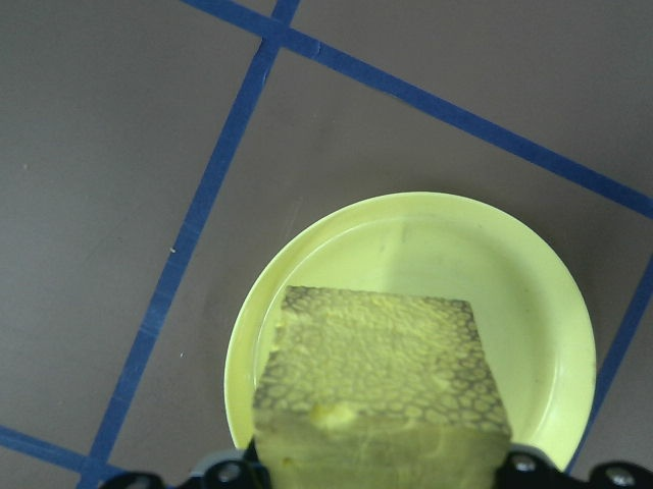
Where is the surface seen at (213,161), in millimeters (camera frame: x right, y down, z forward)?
(-57, -40, 229)

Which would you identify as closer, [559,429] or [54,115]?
[54,115]

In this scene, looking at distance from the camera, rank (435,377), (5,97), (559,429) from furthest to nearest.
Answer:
(559,429), (5,97), (435,377)

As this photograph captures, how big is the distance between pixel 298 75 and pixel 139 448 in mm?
203

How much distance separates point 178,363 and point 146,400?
0.025 m

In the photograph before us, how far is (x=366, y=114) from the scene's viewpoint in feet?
0.766

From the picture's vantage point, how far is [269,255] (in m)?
0.236

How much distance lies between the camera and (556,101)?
0.241 m

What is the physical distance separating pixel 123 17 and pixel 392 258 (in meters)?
0.171

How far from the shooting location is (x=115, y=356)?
0.234 meters

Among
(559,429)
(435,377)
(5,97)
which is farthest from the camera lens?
(559,429)

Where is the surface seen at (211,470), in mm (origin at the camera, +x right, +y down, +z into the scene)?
(-27, 52, 109)

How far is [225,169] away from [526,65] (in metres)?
0.160

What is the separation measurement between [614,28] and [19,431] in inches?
14.28

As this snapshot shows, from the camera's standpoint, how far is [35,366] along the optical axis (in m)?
0.231

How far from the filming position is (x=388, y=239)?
0.236 m

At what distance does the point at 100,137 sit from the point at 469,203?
0.587 ft

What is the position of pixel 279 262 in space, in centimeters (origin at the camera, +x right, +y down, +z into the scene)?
(-2.5, 0.9, 22.5)

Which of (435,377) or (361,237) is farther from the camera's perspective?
(361,237)

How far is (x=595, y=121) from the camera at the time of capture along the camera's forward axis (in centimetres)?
24.3

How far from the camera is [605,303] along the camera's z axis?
0.829 ft

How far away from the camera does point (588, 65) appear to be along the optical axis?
240 mm
